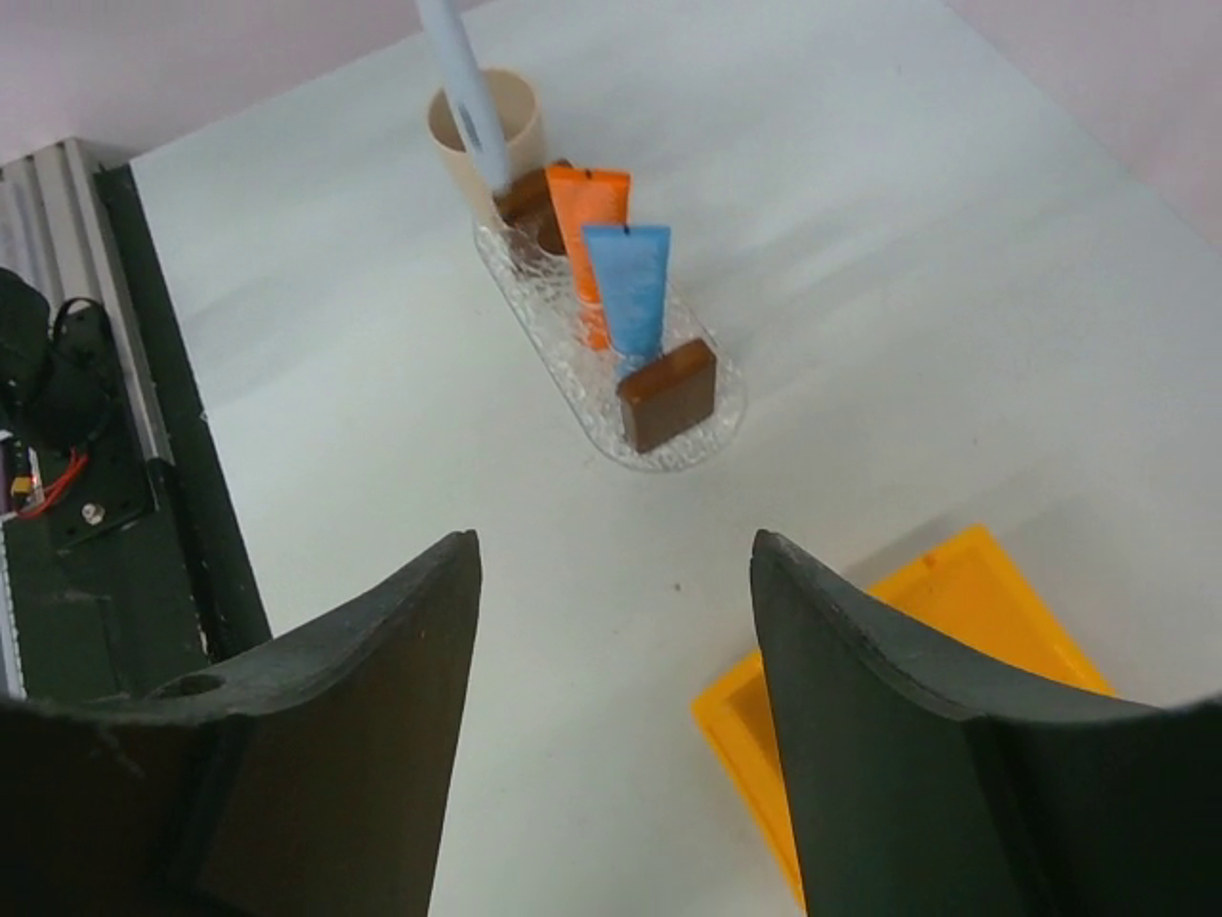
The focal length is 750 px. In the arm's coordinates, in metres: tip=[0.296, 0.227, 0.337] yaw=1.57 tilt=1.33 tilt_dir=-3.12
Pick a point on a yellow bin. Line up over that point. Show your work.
Yellow bin: pixel (965, 591)
Going straight down, the gripper lands at: (661, 726)
Error right in the picture ≈ 0.174 m
Error up in the picture ≈ 0.065 m
Picture right, in the arm's axes = (cos(yaw), sin(yaw)) = (cos(1.57), sin(1.57)) = (0.001, 1.000)
Picture up, in the arm's axes = (-sin(yaw), cos(yaw)) = (-1.000, 0.001)
Move = error right × picture right + error up × picture up = 0.174 × (0.001, 1.000) + 0.065 × (-1.000, 0.001) = (-0.065, 0.174) m
New position = tip + move = (0.296, 0.227) + (-0.065, 0.174) = (0.231, 0.401) m
Length of the move = √((-0.065)² + 0.174²) = 0.186 m
Lined up already (within 0.02 m)? 0.186 ≥ 0.02, so no
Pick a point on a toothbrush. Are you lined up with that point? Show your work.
Toothbrush: pixel (468, 96)
Going straight down, the gripper lands at: (661, 726)
Error right in the picture ≈ -0.095 m
Error up in the picture ≈ 0.318 m
Picture right, in the arm's axes = (cos(yaw), sin(yaw)) = (cos(1.57), sin(1.57)) = (0.001, 1.000)
Picture up, in the arm's axes = (-sin(yaw), cos(yaw)) = (-1.000, 0.001)
Move = error right × picture right + error up × picture up = -0.095 × (0.001, 1.000) + 0.318 × (-1.000, 0.001) = (-0.318, -0.095) m
New position = tip + move = (0.296, 0.227) + (-0.318, -0.095) = (-0.022, 0.132) m
Length of the move = √((-0.318)² + (-0.095)²) = 0.332 m
Lined up (within 0.02 m)? 0.332 ≥ 0.02, so no
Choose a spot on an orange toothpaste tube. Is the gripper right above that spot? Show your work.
Orange toothpaste tube: pixel (587, 195)
Going straight down, the gripper lands at: (661, 726)
Error right in the picture ≈ -0.028 m
Error up in the picture ≈ 0.254 m
Picture right, in the arm's axes = (cos(yaw), sin(yaw)) = (cos(1.57), sin(1.57)) = (0.001, 1.000)
Picture up, in the arm's axes = (-sin(yaw), cos(yaw)) = (-1.000, 0.001)
Move = error right × picture right + error up × picture up = -0.028 × (0.001, 1.000) + 0.254 × (-1.000, 0.001) = (-0.254, -0.028) m
New position = tip + move = (0.296, 0.227) + (-0.254, -0.028) = (0.042, 0.199) m
Length of the move = √((-0.254)² + (-0.028)²) = 0.256 m
Lined up (within 0.02 m)? 0.256 ≥ 0.02, so no
